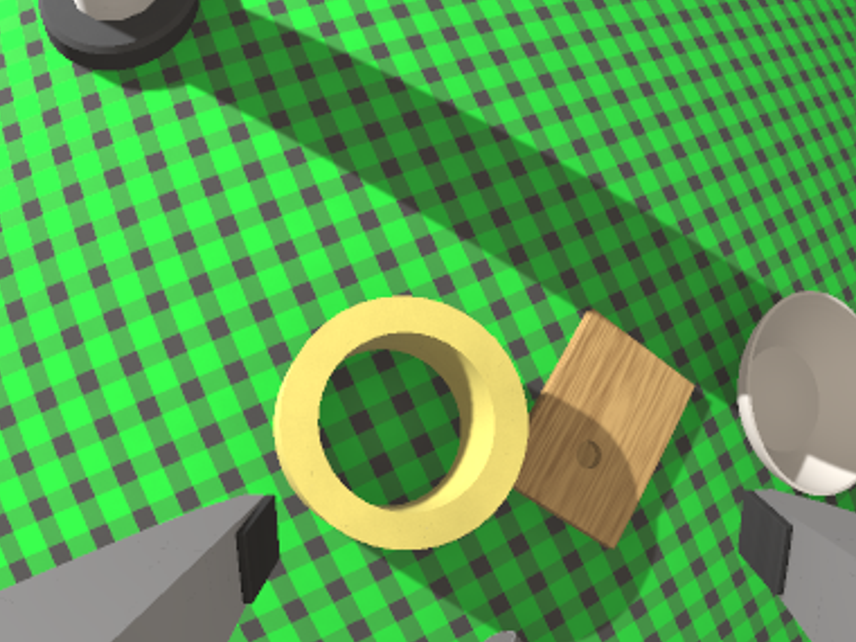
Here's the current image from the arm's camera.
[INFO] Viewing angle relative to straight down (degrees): 19
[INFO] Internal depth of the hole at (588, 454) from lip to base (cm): 0.6
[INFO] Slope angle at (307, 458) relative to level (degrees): 0
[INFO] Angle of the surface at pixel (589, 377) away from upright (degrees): 90
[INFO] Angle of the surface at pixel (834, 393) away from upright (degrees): 44
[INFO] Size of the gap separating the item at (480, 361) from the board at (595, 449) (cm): 0.6
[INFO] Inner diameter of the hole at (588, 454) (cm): 1.5
